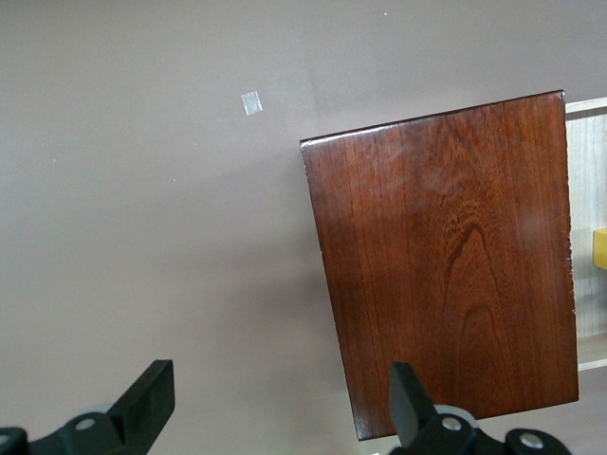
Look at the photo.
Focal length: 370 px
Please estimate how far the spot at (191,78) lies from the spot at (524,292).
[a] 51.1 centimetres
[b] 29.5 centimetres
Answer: [a]
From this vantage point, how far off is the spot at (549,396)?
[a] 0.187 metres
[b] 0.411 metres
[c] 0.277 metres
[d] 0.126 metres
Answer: [b]
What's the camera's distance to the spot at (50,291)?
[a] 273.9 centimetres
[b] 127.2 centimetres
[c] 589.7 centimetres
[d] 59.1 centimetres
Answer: [d]
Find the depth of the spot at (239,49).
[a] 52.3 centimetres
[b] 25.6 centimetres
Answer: [a]
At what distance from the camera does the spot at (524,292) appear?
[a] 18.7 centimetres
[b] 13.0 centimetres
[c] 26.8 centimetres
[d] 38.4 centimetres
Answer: [d]
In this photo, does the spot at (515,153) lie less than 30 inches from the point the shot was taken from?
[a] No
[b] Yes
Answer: [b]
